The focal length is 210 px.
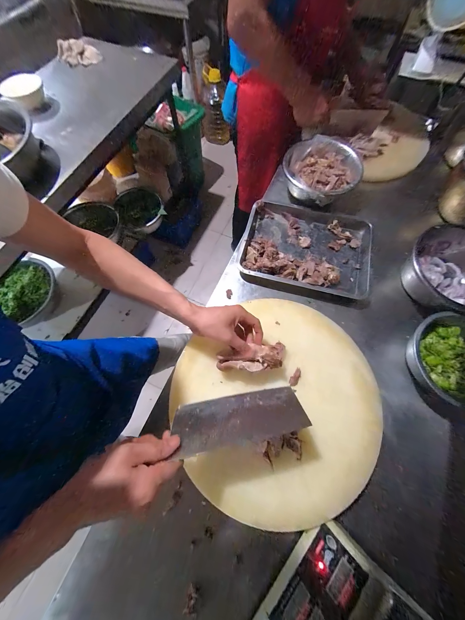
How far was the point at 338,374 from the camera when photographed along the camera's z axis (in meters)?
0.494

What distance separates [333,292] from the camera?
1.871 feet

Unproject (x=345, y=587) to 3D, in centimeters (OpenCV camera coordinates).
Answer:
(19.1, 47.1, 35.0)

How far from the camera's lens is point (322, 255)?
653 millimetres

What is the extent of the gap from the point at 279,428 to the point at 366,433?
24.0 centimetres

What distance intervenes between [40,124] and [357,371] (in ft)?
4.506

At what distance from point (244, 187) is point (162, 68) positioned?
1.973 feet

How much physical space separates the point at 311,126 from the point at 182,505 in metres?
1.329

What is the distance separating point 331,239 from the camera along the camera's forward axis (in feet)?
2.211

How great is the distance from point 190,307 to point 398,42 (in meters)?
1.738

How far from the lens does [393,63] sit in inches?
43.11

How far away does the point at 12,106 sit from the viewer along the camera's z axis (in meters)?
0.658

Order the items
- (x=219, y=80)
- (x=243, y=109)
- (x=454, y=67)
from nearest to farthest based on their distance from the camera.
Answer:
1. (x=243, y=109)
2. (x=454, y=67)
3. (x=219, y=80)

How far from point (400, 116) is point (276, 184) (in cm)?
54.1

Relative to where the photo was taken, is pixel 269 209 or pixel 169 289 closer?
pixel 169 289

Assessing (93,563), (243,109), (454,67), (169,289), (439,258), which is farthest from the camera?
(454,67)

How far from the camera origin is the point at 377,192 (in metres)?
0.765

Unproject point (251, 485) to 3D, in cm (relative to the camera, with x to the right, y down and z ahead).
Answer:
(3.8, 35.2, 41.3)

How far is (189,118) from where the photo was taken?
133.6cm

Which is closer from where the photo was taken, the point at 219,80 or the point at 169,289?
the point at 169,289

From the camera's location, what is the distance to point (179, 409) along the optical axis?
373 millimetres

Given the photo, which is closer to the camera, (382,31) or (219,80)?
(382,31)

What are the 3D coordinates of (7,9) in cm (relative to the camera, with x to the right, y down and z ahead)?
(-142.5, -190.8, 130.6)
